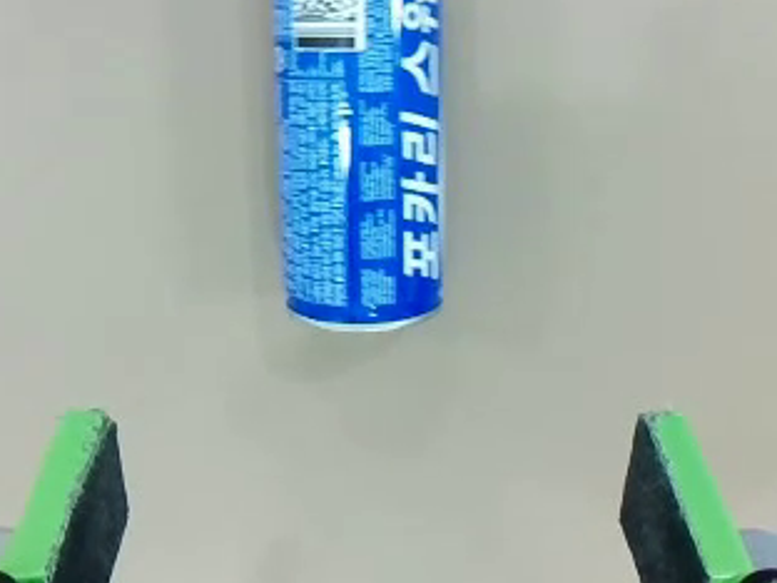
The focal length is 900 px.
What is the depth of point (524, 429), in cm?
34.6
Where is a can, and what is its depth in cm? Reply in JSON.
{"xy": [362, 110], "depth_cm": 25.6}
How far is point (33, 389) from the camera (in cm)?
31.0
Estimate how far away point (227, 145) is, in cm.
30.4
